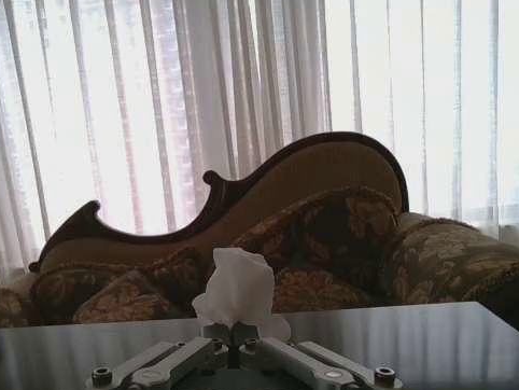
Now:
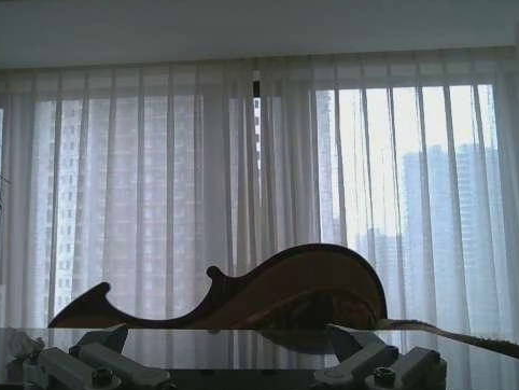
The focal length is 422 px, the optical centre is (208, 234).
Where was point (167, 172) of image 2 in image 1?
[147, 57]
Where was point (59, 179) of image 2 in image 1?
[25, 79]
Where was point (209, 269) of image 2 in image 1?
[206, 175]
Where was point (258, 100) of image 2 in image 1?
out of view
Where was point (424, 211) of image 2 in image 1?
[454, 74]
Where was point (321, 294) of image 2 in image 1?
[334, 197]
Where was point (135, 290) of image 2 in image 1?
[130, 199]
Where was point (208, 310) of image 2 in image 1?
[209, 222]
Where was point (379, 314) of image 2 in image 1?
[400, 209]
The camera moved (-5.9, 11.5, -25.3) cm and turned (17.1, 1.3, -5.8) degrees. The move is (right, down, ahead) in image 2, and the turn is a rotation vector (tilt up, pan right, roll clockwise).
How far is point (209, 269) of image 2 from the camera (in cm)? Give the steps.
Same point in image 1: (206, 175)
Lens distortion: small
Corrected for the turn = (206, 175) rotated by (-17.1, -1.3, 5.8) degrees = (196, 301)
Parallax in y = 301 − 269 = 32 px
Pixels from centre = 301 − 234 = 67 px
Depth = (focal length × move down − pixels from centre × move ahead) / parallax = (422 × 11.5 − 67 × (-25.3)) / 32 = (4853 − (-1695.1)) / 32 = 6548.1 / 32 = 204.6 cm
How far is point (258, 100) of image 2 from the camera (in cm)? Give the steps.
Same point in image 1: out of view, so can't triangulate
Estimated depth ≈ 282.5 cm
